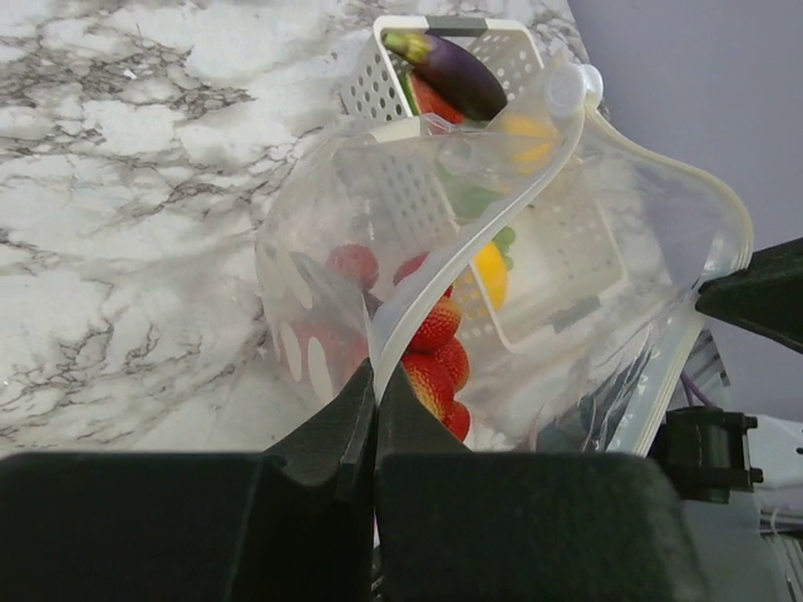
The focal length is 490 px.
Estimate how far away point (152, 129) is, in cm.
35.5
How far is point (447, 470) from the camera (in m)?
0.03
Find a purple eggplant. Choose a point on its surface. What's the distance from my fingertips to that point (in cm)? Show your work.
Where the fingertips would meet: pixel (383, 369), depth ≈ 14.9 cm
Purple eggplant: pixel (447, 65), depth ≈ 42.8 cm
Ahead = object depth − fingertip depth = 42.8 − 14.9 = 27.9 cm
Right of the fingertips ≈ 4.3 cm
Down from the fingertips ≈ -23.0 cm
Total distance = √(ahead² + right² + down²) = √(27.9² + 4.3² + (-23.0)²) = 36.4 cm
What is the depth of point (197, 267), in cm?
35.4
